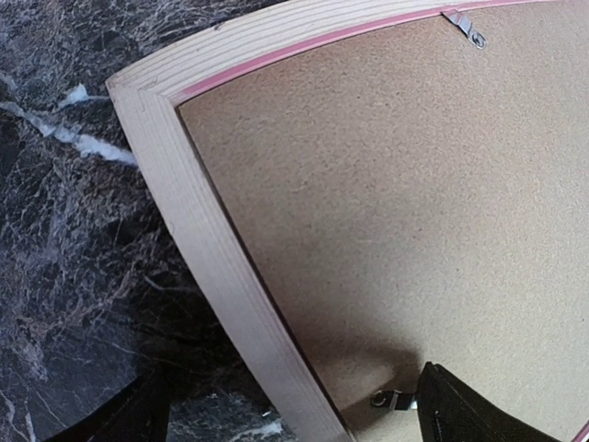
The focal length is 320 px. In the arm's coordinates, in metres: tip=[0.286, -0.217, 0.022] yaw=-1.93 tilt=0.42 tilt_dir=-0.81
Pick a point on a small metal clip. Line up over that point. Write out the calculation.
Small metal clip: at (456, 17)
Going straight down, the gripper lands at: (293, 387)
Offset right in the image ≈ 0.074 m
Offset up in the image ≈ 0.137 m
Image right, in the arm's axes = (cos(yaw), sin(yaw)) = (cos(-1.93), sin(-1.93)) = (-0.352, -0.936)
Image up, in the arm's axes = (-sin(yaw), cos(yaw)) = (0.936, -0.352)
Move = offset right · image right + offset up · image up = 0.074 · (-0.352, -0.936) + 0.137 · (0.936, -0.352) = (0.102, -0.117) m
Target = tip + move = (0.286, -0.217) + (0.102, -0.117) = (0.388, -0.334) m
Distance to move = √(0.102² + (-0.117)²) = 0.155 m
Already lined up (within 0.02 m)? 0.155 ≥ 0.02, so no
